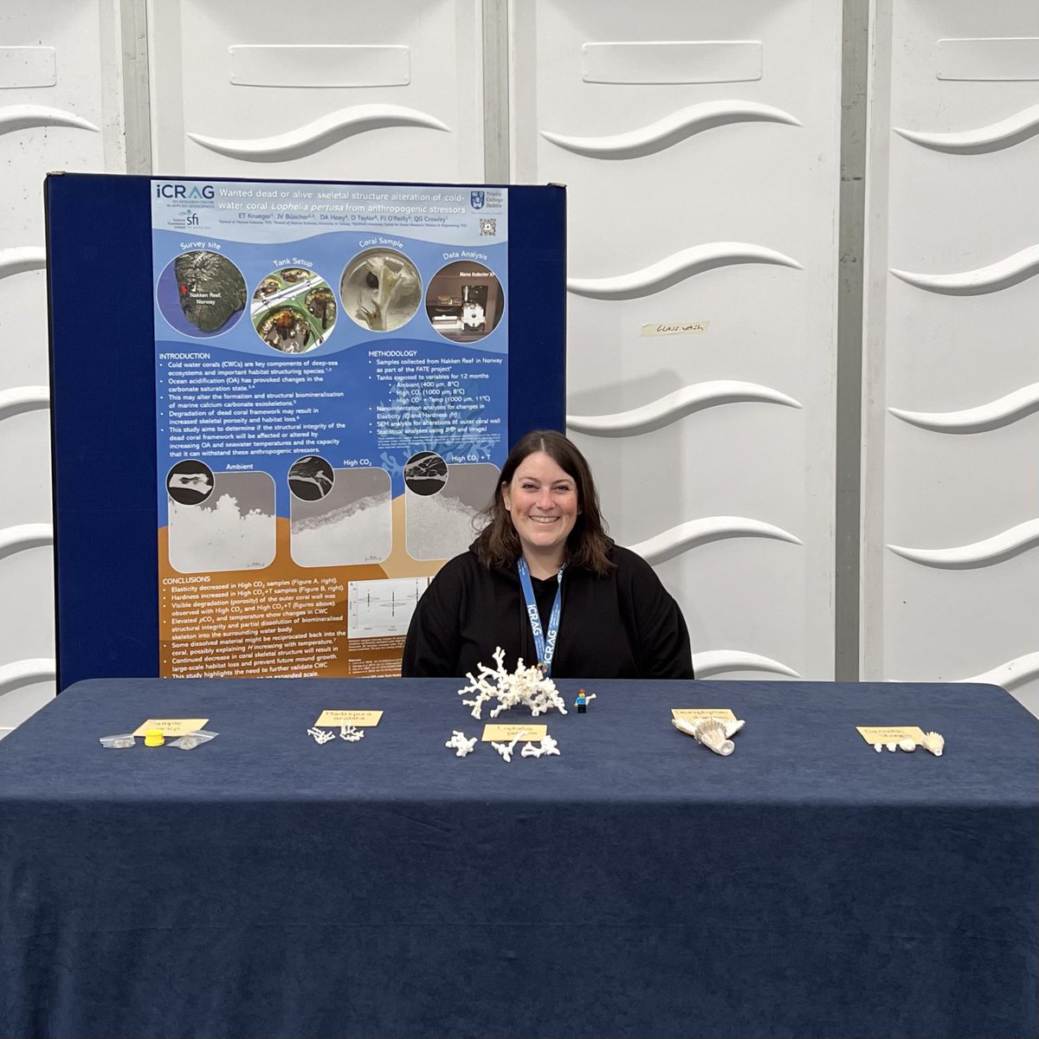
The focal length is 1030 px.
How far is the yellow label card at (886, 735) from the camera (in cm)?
153.6
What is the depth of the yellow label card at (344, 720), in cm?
162.6
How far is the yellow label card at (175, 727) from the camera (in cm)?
159.1
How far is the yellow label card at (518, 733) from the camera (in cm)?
156.4
